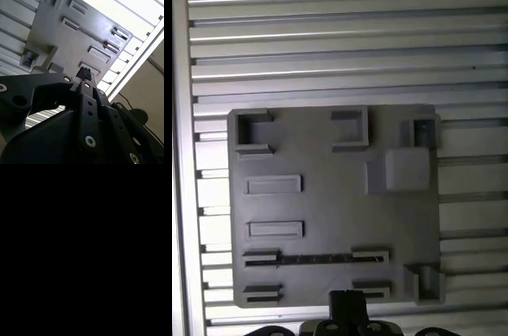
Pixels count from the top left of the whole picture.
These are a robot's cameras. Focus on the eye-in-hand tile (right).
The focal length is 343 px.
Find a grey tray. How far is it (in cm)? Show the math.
Position in the image: (327, 152)
Endpoints: (230, 209), (438, 203)
Size in the image = sqrt((438 - 230)^2 + (209 - 203)^2) = 208 px
Real size: about 21.8 cm
Distance = focal length * real size / size in the image = 343 * 21.8 / 208 = 35.9 cm
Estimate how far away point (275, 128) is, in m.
0.353
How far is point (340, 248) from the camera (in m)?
0.354
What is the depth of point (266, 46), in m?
0.358
